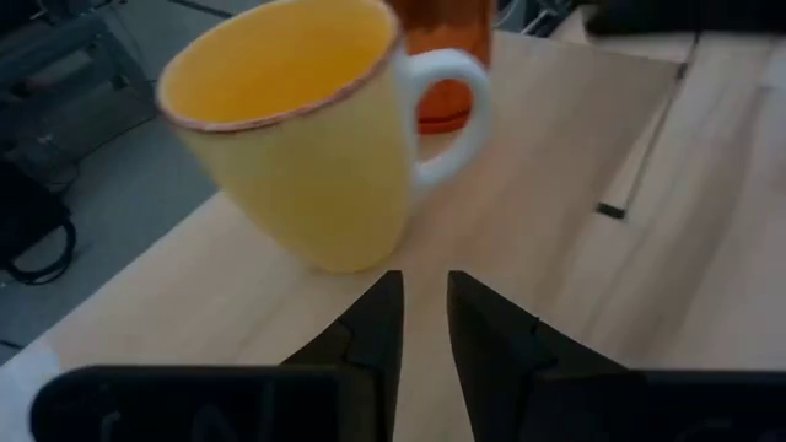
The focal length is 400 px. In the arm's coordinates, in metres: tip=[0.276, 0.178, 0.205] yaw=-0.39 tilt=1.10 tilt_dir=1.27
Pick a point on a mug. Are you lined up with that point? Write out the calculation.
Mug: at (295, 135)
Where the gripper would land if it went straight down: (451, 382)
Error right in the picture ≈ -0.032 m
Error up in the picture ≈ 0.034 m
Picture right, in the arm's axes = (cos(yaw), sin(yaw)) = (cos(-0.39), sin(-0.39)) = (0.925, -0.380)
Picture up, in the arm's axes = (-sin(yaw), cos(yaw)) = (0.380, 0.925)
Move = error right × picture right + error up × picture up = -0.032 × (0.925, -0.380) + 0.034 × (0.380, 0.925) = (-0.017, 0.044) m
Target = tip + move = (0.276, 0.178) + (-0.017, 0.044) = (0.259, 0.222) m
Distance to move = √((-0.017)² + 0.044²) = 0.047 m
Lined up (within 0.02 m)? 0.047 ≥ 0.02, so no
